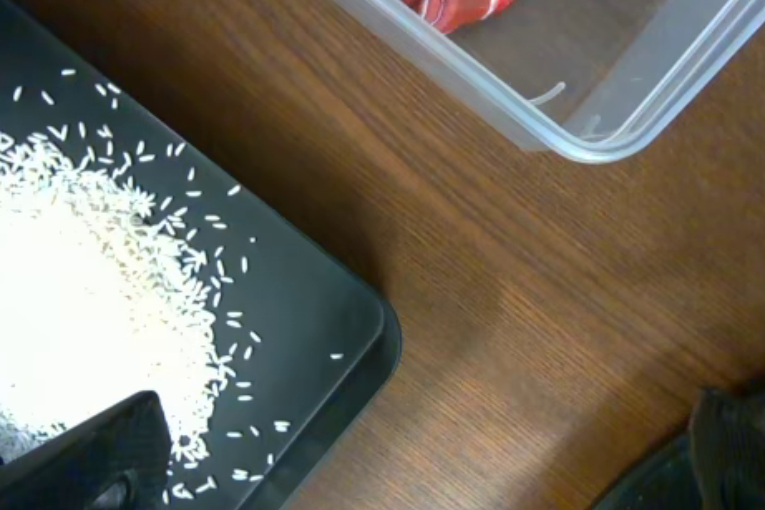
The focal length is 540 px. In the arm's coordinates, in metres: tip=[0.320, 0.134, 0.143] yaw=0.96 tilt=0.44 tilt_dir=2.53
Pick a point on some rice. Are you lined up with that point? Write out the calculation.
Rice: at (48, 293)
Where the gripper would land: (429, 294)
Error right in the picture ≈ -0.173 m
Error up in the picture ≈ 0.000 m
Picture right, in the arm's axes = (cos(yaw), sin(yaw)) = (cos(0.96), sin(0.96)) = (0.574, 0.819)
Picture up, in the arm's axes = (-sin(yaw), cos(yaw)) = (-0.819, 0.574)
Move = error right · picture right + error up · picture up = -0.173 · (0.574, 0.819) + 0.000 · (-0.819, 0.574) = (-0.099, -0.142) m
New position = tip + move = (0.320, 0.134) + (-0.099, -0.142) = (0.221, -0.008) m
Distance to move = √((-0.099)² + (-0.142)²) = 0.173 m
Lined up (within 0.02 m)? 0.173 ≥ 0.02, so no
